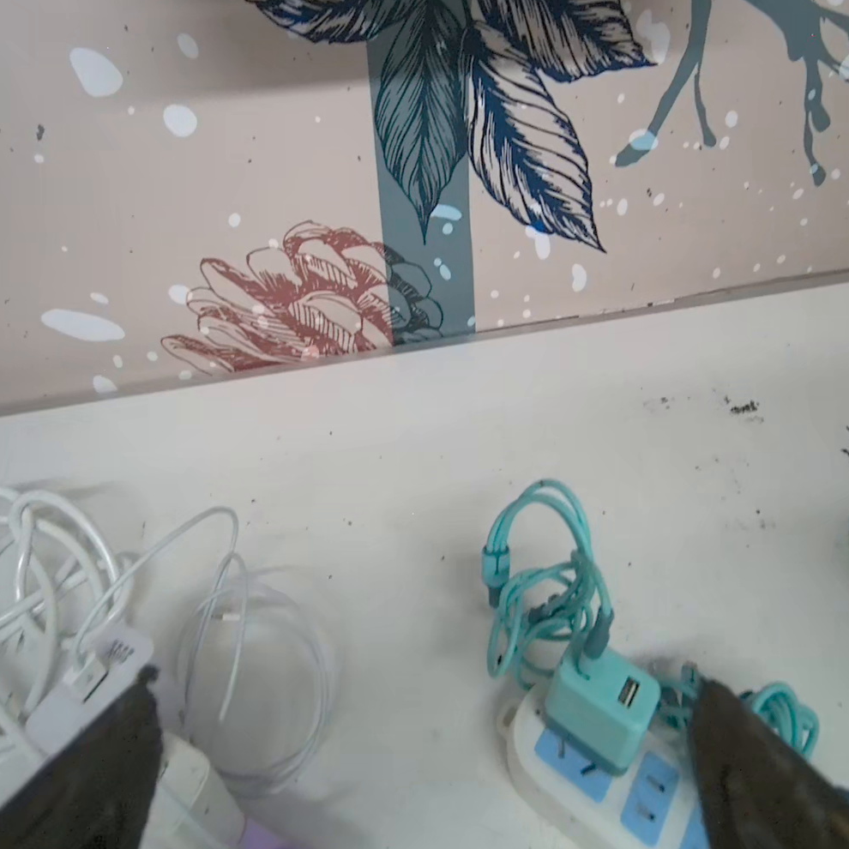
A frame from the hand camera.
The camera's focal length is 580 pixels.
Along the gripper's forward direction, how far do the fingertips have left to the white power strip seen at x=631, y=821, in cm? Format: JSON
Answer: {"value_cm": 7.8}
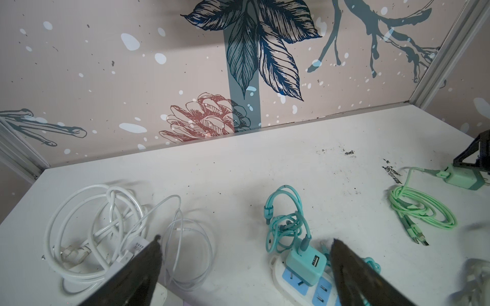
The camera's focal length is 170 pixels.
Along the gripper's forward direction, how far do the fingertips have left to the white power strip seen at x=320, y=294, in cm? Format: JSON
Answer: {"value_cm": 5.5}
